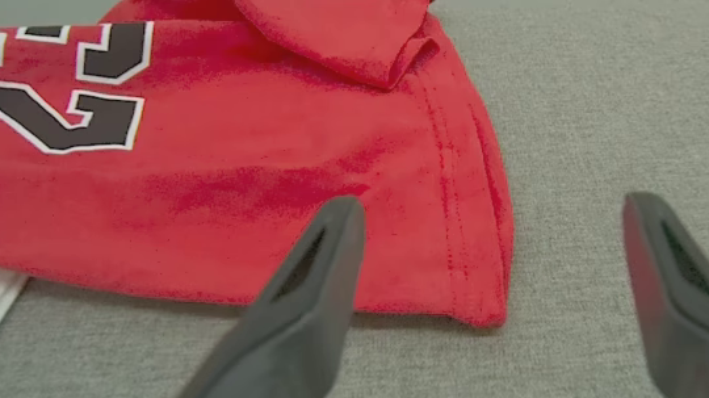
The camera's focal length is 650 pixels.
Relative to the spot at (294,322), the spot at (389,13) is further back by 25.5 cm.
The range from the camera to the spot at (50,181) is 25.0 cm.
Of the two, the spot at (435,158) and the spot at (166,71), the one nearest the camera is the spot at (435,158).
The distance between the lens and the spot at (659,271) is 8.4 cm.
